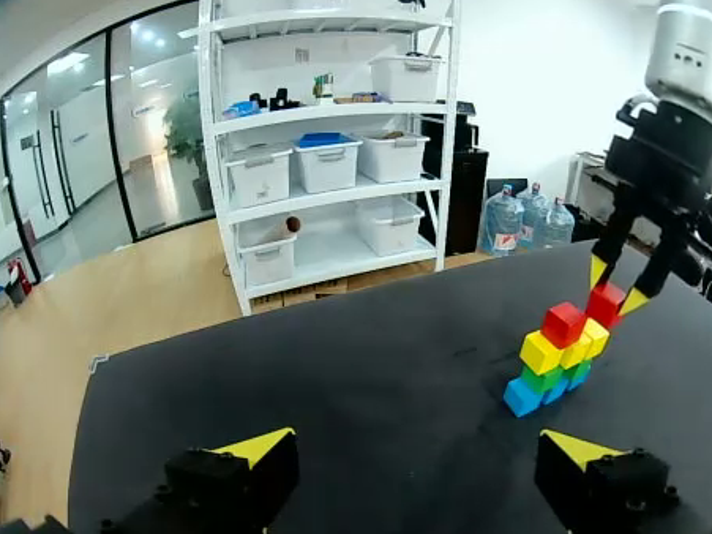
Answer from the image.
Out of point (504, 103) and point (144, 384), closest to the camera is point (144, 384).
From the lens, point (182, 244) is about 2.600 m away.
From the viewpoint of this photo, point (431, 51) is 1.465 m away.
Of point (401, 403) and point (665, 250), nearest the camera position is point (665, 250).
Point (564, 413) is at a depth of 0.284 m.
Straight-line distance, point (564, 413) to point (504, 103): 2.232 m.
